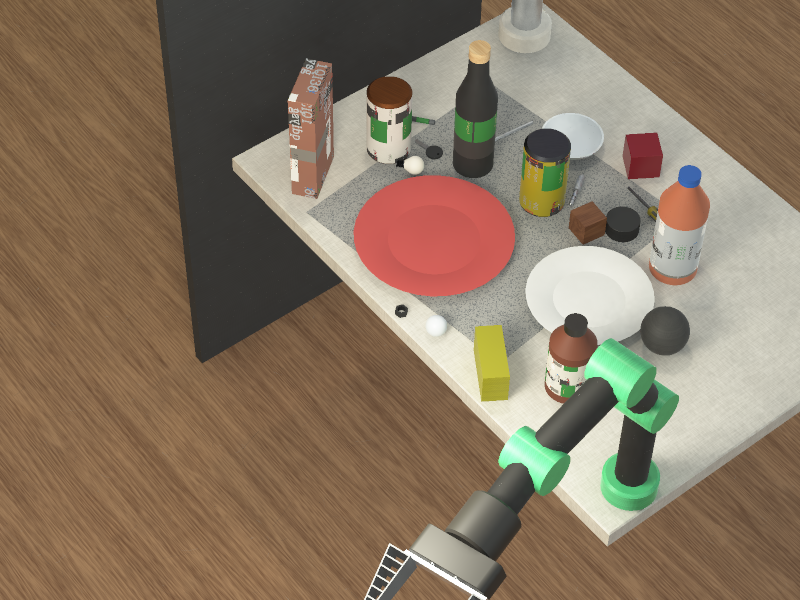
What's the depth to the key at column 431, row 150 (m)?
2.86 m

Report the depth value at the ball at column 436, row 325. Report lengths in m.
2.62 m

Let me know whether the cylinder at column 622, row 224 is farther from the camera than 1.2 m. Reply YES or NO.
YES

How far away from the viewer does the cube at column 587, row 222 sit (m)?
2.72 m

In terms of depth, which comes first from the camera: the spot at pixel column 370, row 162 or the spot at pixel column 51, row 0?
the spot at pixel column 370, row 162

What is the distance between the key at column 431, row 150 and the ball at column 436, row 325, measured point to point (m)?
0.35 m

